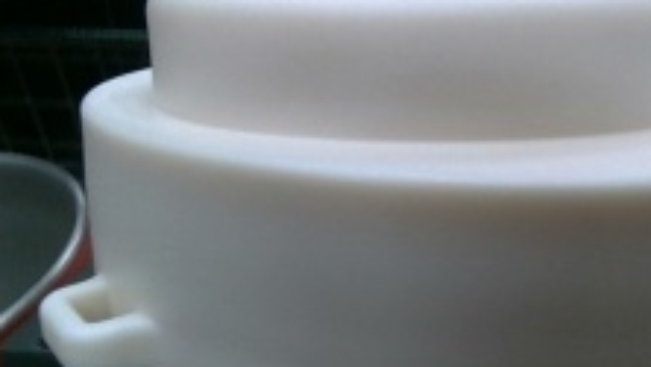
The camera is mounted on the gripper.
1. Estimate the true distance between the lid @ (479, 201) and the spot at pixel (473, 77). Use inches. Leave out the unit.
0.4
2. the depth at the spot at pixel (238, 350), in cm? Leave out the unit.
5.5
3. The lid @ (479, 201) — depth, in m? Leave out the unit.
0.044
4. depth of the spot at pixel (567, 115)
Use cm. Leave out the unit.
5.1
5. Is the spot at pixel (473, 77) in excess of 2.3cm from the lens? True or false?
true
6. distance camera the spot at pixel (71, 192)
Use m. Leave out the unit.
0.146
